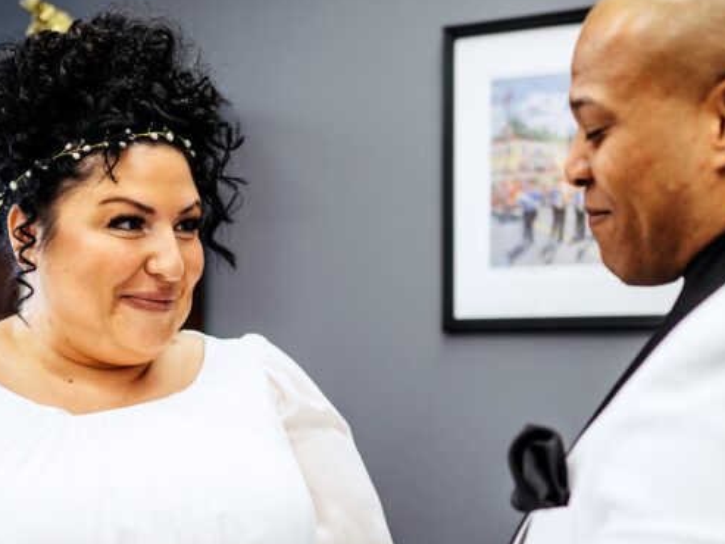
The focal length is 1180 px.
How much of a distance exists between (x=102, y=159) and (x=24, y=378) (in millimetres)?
298

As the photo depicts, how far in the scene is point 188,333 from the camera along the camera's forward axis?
1.73m

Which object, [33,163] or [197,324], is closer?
[33,163]

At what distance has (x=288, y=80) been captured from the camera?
8.35 ft

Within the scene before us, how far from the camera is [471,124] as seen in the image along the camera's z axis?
2.35 m

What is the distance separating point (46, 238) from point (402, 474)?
3.77 feet

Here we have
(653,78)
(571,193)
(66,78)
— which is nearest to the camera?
(653,78)

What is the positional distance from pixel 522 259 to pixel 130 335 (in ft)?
3.38

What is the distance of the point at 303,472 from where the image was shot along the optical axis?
1.58 meters

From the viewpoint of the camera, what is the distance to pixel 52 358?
1529 millimetres

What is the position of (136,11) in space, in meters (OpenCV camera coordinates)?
(-0.50, -0.58, 2.63)

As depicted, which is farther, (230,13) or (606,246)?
(230,13)

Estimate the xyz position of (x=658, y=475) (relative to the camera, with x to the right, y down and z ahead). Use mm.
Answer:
(207, 143, 831)

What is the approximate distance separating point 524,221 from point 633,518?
1502mm

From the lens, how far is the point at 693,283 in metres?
1.01

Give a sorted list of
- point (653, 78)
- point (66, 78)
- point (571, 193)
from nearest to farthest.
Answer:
point (653, 78), point (66, 78), point (571, 193)

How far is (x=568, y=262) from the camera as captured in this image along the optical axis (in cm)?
227

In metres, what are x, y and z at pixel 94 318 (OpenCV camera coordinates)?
(-0.34, 0.06, 1.47)

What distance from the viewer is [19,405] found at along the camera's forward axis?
1426mm

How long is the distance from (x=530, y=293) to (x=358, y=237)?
0.39m

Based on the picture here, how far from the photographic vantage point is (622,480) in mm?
851

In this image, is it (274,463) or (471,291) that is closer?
(274,463)

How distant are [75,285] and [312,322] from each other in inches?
42.6
